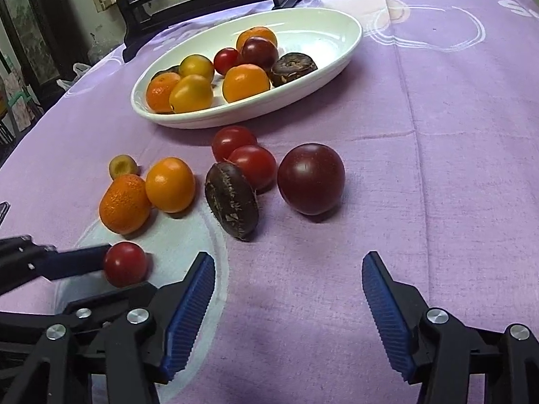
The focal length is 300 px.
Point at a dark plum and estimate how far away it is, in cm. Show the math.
Location: (311, 178)
Endpoints: (311, 143), (311, 217)
Span in pixels = 217 - 143 = 74 px
True span ≈ 4.0 cm
Distance from the camera = focal length × true span / span in pixels = 300 × 4.0 / 74 = 16.2 cm
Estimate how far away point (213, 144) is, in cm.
20.9
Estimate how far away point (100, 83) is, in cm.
45.1
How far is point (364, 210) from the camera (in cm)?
16.8
